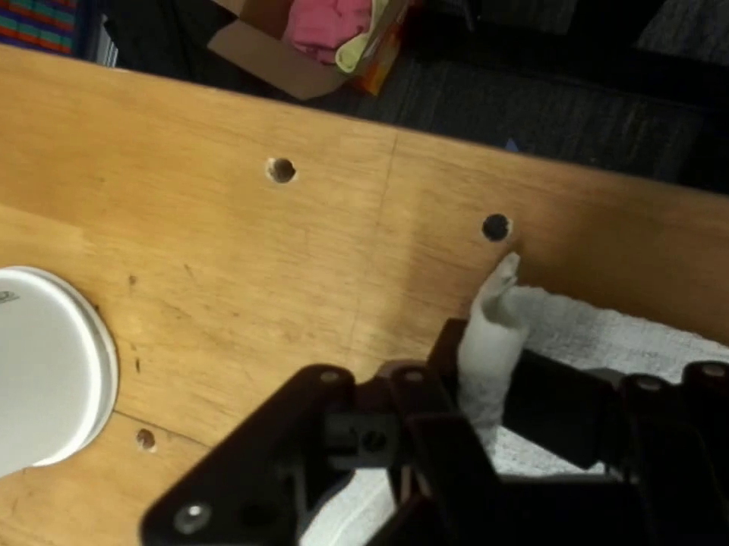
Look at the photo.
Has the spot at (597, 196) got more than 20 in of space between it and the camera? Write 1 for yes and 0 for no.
0
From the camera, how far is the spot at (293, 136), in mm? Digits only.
204
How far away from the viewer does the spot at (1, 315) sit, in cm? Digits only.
20.9
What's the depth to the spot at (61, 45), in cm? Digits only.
106.2
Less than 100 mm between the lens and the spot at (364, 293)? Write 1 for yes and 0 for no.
0
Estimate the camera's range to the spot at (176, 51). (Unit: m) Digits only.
1.076
